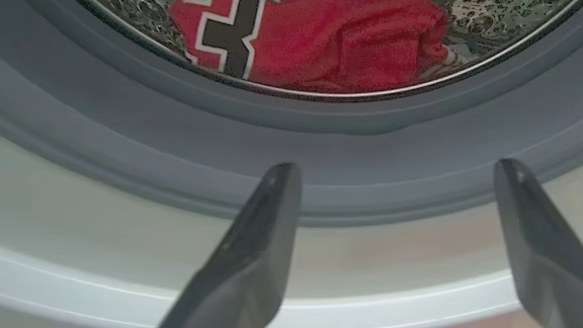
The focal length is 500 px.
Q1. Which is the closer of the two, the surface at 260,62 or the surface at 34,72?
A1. The surface at 34,72.

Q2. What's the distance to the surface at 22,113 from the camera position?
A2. About 0.191 metres.

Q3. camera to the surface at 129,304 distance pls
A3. About 0.266 metres.

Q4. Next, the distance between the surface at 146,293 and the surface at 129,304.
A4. About 0.009 metres.

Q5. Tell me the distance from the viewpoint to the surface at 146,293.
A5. About 0.269 metres.

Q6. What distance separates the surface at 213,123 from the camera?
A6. About 0.233 metres.

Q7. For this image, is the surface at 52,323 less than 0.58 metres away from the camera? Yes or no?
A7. Yes.

